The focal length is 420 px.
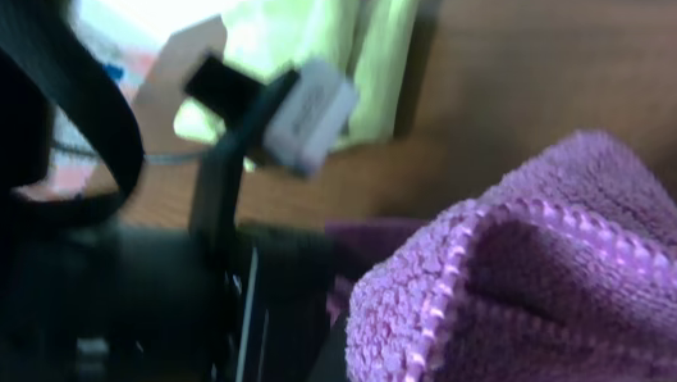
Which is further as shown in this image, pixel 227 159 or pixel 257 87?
pixel 257 87

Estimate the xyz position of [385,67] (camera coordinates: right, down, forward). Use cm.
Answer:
(3.0, -7.7, 25.9)

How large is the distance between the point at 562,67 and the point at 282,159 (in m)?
0.158

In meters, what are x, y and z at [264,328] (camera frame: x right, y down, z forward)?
(-0.021, 0.040, 0.122)

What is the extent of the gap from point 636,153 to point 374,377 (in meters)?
0.166

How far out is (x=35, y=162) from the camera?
0.114 meters

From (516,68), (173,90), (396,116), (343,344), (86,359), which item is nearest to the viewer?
(343,344)

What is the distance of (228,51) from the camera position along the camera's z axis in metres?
0.332

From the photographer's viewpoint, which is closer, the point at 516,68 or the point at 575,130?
the point at 575,130

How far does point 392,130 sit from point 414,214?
0.197 ft

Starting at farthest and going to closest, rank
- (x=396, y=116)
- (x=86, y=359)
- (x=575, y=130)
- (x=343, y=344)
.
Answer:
1. (x=396, y=116)
2. (x=575, y=130)
3. (x=86, y=359)
4. (x=343, y=344)

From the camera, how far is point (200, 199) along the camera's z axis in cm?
16.1

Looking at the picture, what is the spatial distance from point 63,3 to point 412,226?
167 millimetres

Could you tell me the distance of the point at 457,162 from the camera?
22.7cm

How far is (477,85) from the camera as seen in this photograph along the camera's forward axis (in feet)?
0.786

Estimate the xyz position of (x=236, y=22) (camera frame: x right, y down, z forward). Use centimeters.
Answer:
(-8.1, -13.4, 33.4)

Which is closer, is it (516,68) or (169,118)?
(516,68)

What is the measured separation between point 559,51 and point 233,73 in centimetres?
16.7

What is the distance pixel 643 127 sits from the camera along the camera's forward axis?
0.169 metres

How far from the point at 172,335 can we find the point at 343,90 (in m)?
0.099

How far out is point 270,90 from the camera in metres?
0.145

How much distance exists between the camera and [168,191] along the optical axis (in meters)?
0.469

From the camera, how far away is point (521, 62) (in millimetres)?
226
